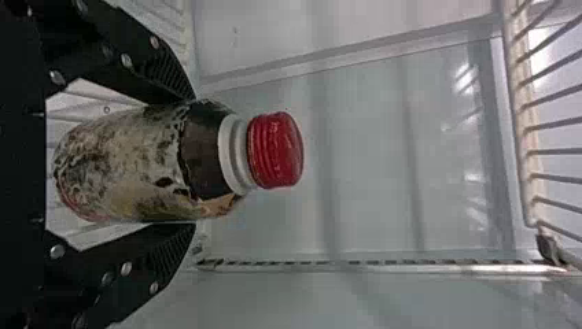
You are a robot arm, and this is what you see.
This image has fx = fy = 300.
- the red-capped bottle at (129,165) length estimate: 13.6 cm
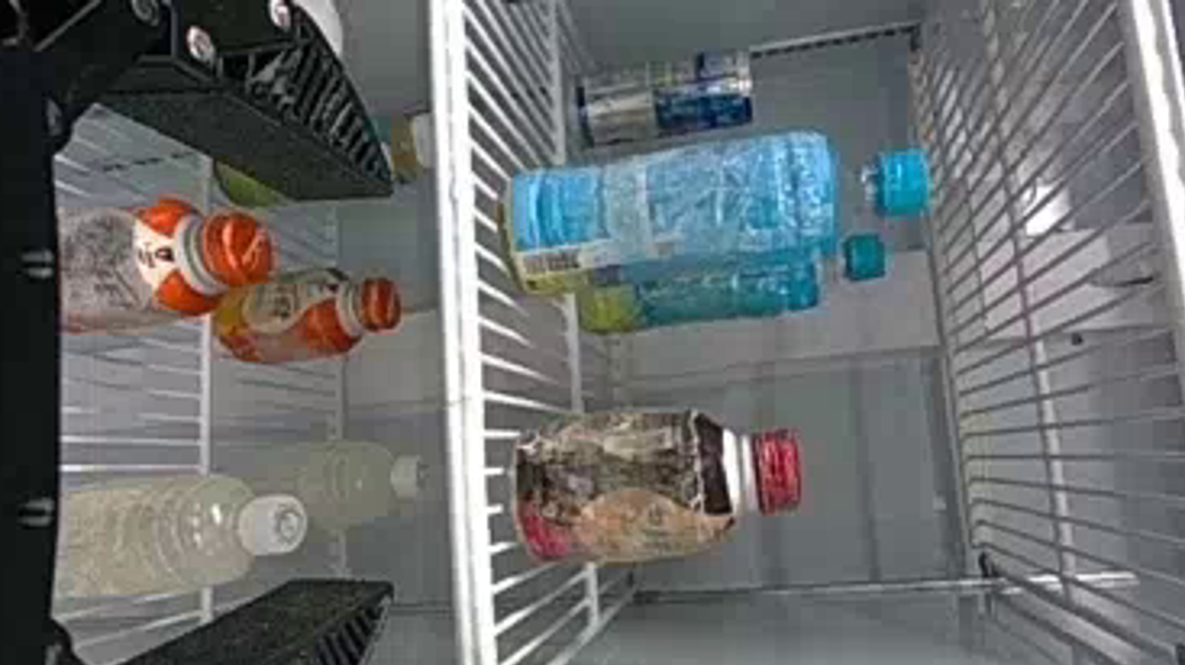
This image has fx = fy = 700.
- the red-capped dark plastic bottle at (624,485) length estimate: 12.6 cm
